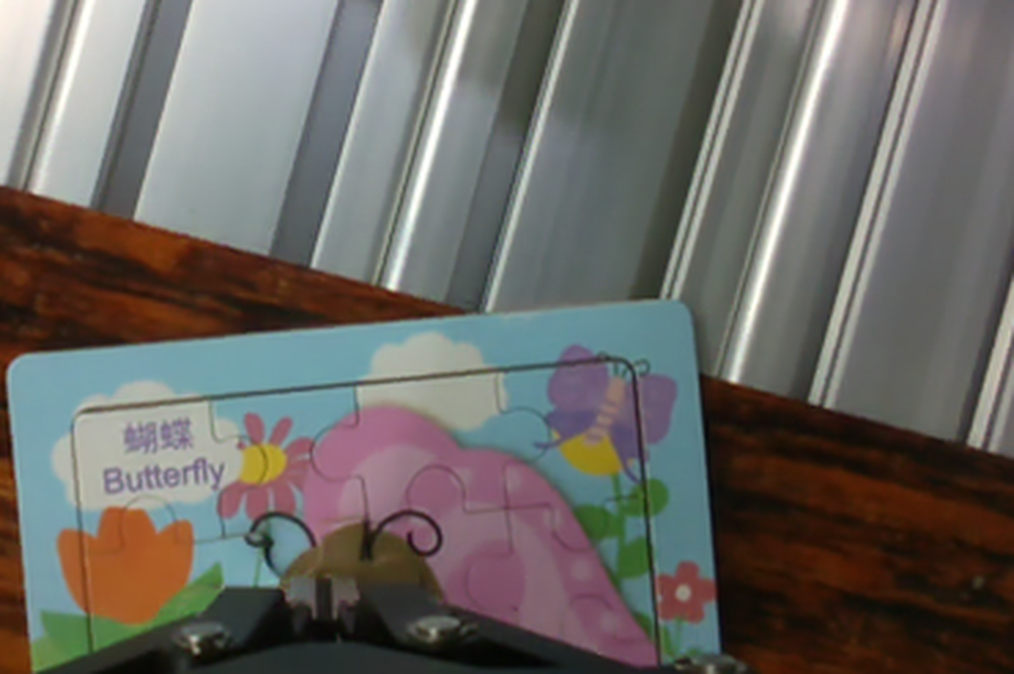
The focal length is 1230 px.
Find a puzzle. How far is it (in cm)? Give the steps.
Location: (464, 450)
Edges: (23, 532), (703, 479)
Apparent size = √((703 - 23)² + (532 - 479)²) = 682 px
True size ≈ 14.7 cm
Distance from the camera = focal length · true size / apparent size = 1230 · 14.7 / 682 = 26.5 cm
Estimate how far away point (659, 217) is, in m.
0.276
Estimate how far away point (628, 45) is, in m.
0.275
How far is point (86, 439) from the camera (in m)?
0.262
